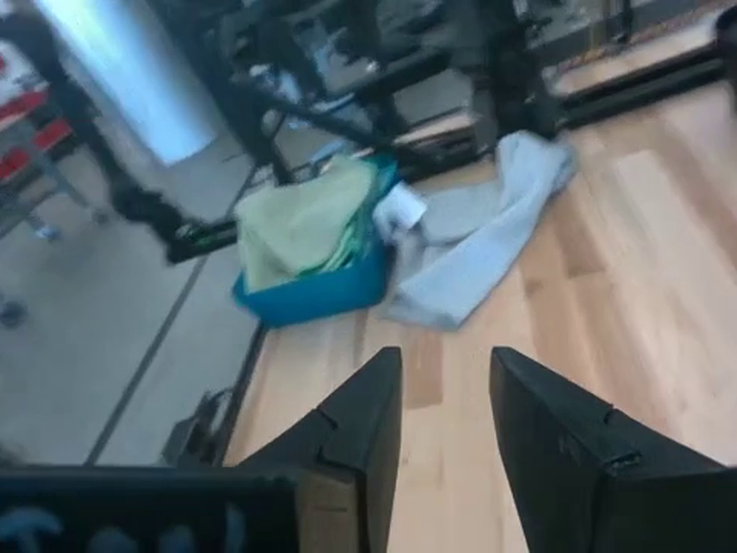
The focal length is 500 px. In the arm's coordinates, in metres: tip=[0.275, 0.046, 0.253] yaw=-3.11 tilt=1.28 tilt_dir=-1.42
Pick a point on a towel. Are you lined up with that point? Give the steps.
Towel: at (459, 251)
Spot straight below the gripper: below the image
Offset right in the image ≈ -0.031 m
Offset up in the image ≈ 0.366 m
Image right, in the arm's axes = (cos(yaw), sin(yaw)) = (cos(-3.11), sin(-3.11)) = (-1.000, -0.032)
Image up, in the arm's axes = (-sin(yaw), cos(yaw)) = (0.032, -1.000)
Move = offset right × image right + offset up × image up = -0.031 × (-1.000, -0.032) + 0.366 × (0.032, -1.000) = (0.043, -0.365) m
Goal = tip + move = (0.275, 0.046) + (0.043, -0.365) = (0.318, -0.319) m
Length of the move = √(0.043² + (-0.365)²) = 0.368 m
Lined up (within 0.02 m)? 0.368 ≥ 0.02, so no
